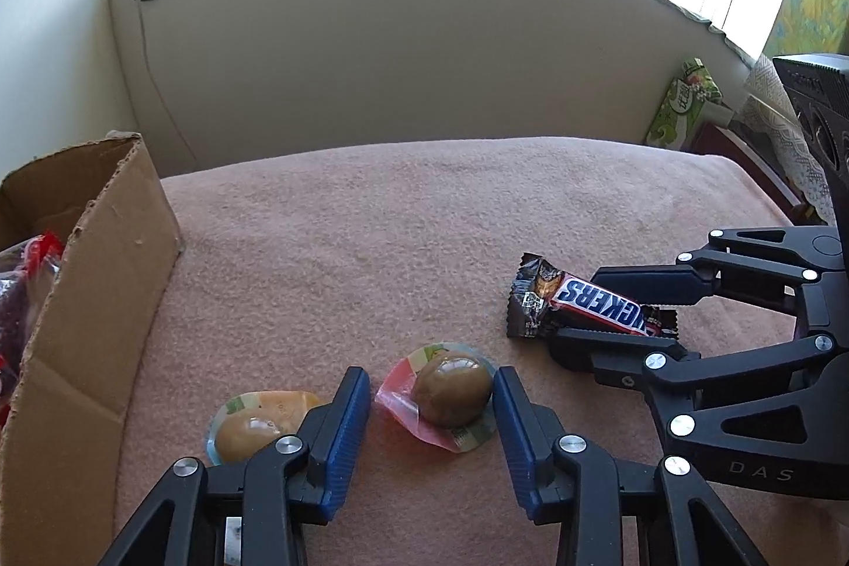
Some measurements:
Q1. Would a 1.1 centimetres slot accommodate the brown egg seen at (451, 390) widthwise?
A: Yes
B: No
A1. B

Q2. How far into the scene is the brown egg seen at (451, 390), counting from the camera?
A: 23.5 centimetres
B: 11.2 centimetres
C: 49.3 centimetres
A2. B

